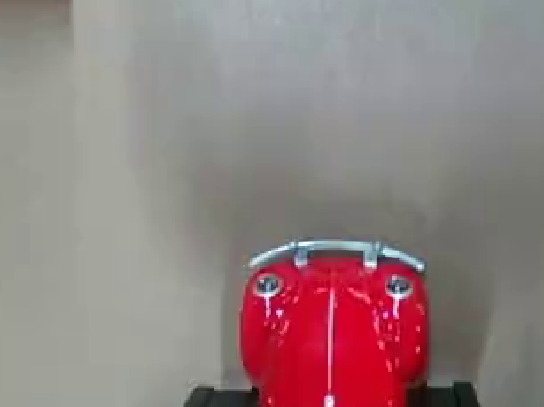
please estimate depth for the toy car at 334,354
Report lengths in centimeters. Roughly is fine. 14 centimeters
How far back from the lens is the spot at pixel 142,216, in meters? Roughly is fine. 0.19 meters
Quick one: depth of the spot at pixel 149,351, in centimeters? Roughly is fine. 19 centimeters
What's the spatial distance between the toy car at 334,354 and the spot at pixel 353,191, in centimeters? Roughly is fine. 5 centimeters
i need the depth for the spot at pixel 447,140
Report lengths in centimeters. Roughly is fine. 17 centimeters
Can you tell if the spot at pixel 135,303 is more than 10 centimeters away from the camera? yep
